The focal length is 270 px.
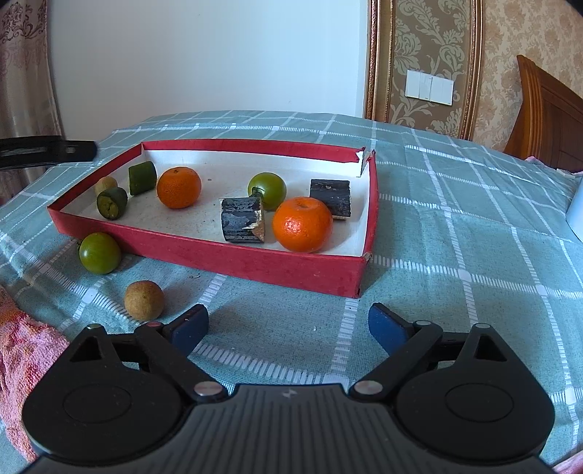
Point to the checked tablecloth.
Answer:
[456, 226]

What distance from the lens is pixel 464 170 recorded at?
1.155 feet

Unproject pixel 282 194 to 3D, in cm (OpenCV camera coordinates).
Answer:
(-0.6, -4.2, 23.4)

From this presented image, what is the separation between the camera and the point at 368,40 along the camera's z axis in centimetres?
59.3

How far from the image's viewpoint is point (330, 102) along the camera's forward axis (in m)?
0.796

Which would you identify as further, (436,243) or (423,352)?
(436,243)

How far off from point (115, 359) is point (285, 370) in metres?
0.088

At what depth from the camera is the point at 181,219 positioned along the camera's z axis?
0.235 metres

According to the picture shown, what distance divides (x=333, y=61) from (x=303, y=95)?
15.4 centimetres

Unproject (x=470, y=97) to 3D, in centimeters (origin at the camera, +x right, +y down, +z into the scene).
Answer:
(60.2, -48.2, 65.9)

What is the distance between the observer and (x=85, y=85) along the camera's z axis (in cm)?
70.2

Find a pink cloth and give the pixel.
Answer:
(26,350)

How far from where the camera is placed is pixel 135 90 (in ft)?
2.475

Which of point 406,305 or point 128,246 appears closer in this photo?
point 406,305

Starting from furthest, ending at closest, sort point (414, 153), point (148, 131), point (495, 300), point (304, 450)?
point (148, 131) > point (414, 153) > point (495, 300) > point (304, 450)

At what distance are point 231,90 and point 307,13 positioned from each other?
1.183ft

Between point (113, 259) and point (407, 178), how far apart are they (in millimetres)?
326

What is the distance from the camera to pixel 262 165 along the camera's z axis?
1.034ft

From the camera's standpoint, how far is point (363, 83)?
2.312 feet
